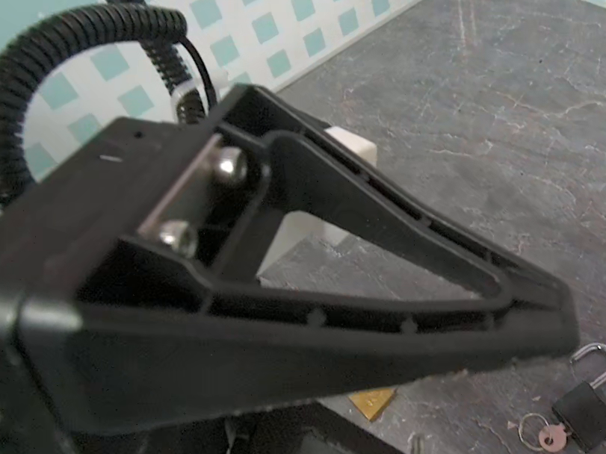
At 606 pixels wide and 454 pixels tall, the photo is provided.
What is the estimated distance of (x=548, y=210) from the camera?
395mm

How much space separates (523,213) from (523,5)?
0.330 metres

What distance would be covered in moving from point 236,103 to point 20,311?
0.057 metres

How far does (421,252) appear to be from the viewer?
0.101 m

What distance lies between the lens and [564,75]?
49.1 centimetres

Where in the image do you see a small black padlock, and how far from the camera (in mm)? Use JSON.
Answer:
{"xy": [583, 414], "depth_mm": 285}

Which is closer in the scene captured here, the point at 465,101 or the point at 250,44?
the point at 465,101

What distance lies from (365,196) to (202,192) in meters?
0.032

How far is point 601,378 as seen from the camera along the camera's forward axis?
0.295 metres

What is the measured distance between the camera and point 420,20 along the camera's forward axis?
642 millimetres

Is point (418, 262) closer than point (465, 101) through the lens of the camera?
Yes

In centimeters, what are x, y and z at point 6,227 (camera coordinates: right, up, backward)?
(-4.6, 0.0, -9.3)

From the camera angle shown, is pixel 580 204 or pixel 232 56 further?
pixel 232 56

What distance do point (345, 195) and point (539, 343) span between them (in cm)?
4.9

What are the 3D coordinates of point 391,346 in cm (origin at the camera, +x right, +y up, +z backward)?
(1.4, -1.8, -7.9)

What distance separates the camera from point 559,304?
89mm

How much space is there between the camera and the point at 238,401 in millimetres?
82

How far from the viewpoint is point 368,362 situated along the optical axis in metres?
0.079
